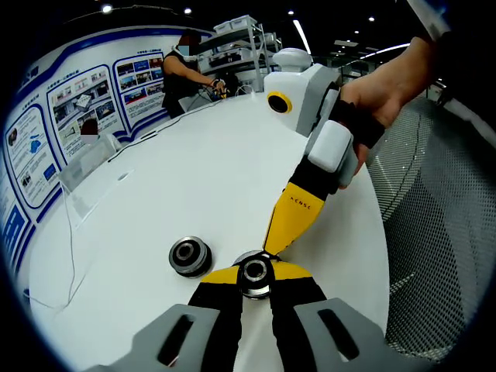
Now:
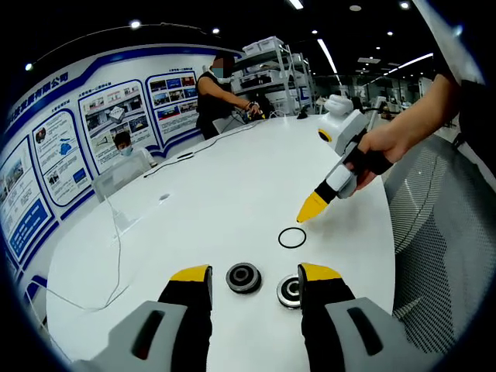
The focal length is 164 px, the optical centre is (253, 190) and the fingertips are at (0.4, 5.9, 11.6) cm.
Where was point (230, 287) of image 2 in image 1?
[174, 268]
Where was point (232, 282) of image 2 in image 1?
[175, 262]
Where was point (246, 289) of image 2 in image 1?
[191, 270]
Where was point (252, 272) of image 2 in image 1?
[198, 248]
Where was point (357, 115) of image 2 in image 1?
[320, 67]
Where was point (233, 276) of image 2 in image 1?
[176, 254]
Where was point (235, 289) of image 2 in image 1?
[180, 271]
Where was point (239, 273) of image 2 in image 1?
[182, 250]
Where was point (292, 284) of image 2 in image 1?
[250, 264]
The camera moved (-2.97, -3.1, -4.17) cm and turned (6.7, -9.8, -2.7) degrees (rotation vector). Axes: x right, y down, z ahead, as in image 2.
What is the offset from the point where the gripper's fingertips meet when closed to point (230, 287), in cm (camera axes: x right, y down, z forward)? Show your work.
Same point in image 1: (174, 268)
Lens distortion: too large to triangulate
Depth by eye ≈ 17.6 cm
Right of the camera ≈ -2.8 cm
Down from the camera ≈ 12.0 cm
From the fingertips = (right, down, depth) - fingertips = (-2.8, 12.0, 17.6) - (0.4, 5.9, 11.6) = (-3.2, 6.1, 6.0) cm
Between the fingers? no
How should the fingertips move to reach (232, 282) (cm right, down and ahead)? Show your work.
Same point in image 1: (175, 262)
Lens distortion: too large to triangulate
Depth by eye ≈ 17.8 cm
Right of the camera ≈ -2.6 cm
Down from the camera ≈ 11.4 cm
From the fingertips = (right, down, depth) - fingertips = (-2.6, 11.4, 17.8) - (0.4, 5.9, 11.6) = (-3.0, 5.5, 6.2) cm
Between the fingers? no
